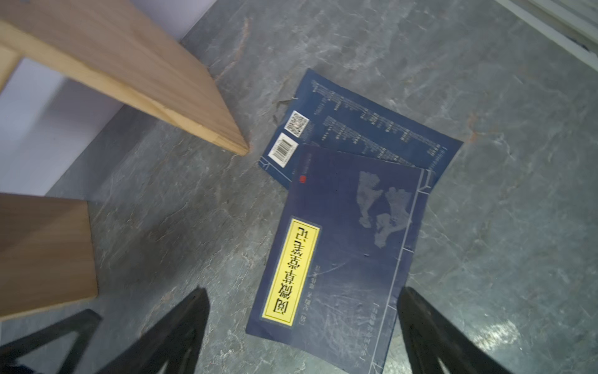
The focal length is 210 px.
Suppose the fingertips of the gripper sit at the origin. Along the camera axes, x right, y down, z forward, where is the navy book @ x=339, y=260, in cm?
(3.7, 2.3, 11.0)

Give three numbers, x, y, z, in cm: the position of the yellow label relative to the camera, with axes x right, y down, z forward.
(-1.9, 10.8, 20.6)

